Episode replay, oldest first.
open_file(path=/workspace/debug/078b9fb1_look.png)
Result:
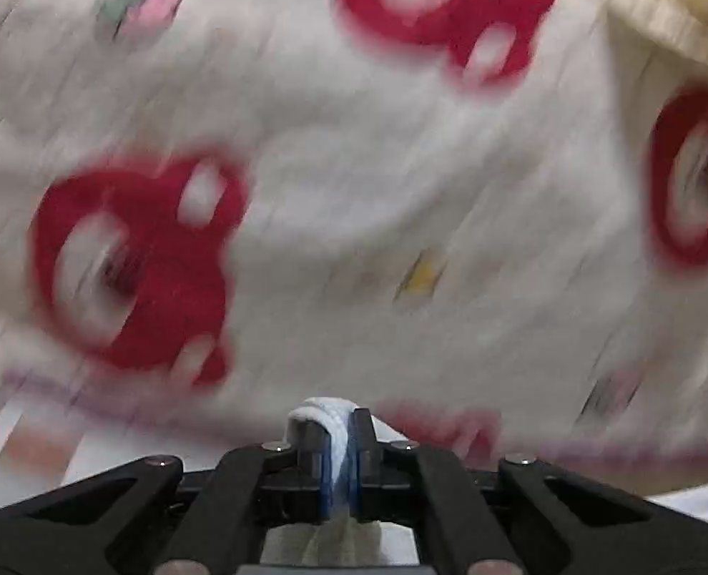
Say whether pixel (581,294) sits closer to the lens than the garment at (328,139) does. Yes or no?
no
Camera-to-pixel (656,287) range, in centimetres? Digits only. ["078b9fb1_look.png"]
50.3
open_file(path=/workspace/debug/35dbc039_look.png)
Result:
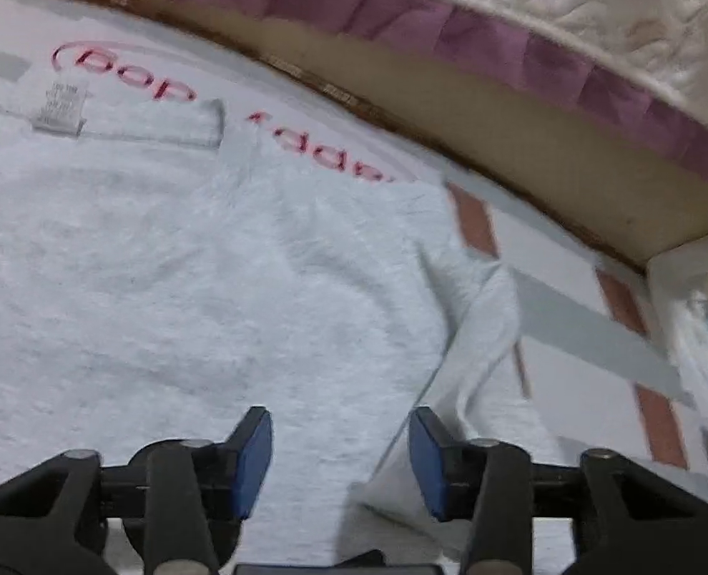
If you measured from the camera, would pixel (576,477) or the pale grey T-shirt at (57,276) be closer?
pixel (576,477)
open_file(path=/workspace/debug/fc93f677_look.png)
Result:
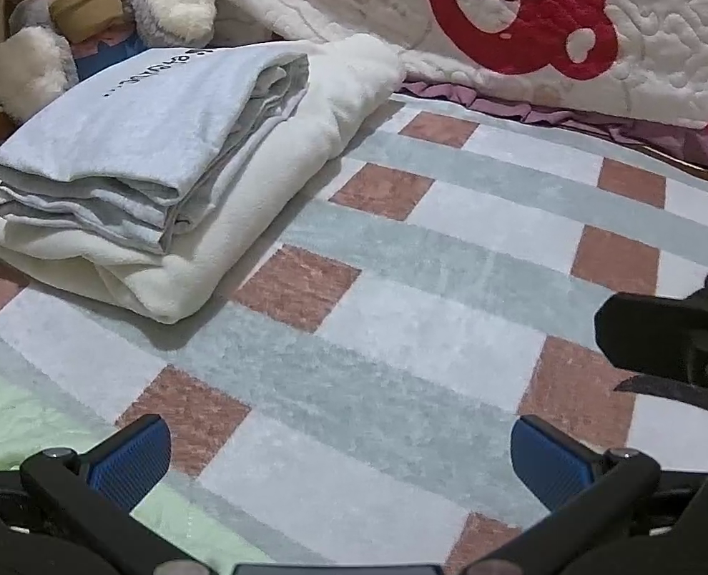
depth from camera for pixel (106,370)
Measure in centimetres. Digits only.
33.2
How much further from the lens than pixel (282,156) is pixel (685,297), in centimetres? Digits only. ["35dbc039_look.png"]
17.6
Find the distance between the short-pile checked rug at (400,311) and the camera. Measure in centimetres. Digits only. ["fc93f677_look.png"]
35.8
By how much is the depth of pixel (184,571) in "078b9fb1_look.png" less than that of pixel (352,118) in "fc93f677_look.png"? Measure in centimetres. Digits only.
43.5
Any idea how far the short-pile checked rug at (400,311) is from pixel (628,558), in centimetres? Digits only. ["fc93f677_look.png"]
29.9
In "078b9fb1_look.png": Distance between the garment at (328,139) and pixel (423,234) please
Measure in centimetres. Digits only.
11.5
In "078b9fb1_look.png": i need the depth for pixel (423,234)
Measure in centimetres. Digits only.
45.8
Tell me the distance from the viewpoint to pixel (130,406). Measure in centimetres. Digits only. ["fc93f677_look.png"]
31.1
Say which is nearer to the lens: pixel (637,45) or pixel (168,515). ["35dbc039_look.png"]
pixel (168,515)
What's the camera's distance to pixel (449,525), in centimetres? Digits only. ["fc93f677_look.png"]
24.8
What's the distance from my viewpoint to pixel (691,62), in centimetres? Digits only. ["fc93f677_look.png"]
41.8
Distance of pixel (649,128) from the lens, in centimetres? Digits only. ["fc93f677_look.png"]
48.9
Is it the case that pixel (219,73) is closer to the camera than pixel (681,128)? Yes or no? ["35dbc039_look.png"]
yes
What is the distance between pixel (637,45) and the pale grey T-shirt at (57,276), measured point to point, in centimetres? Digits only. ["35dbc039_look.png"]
42.3
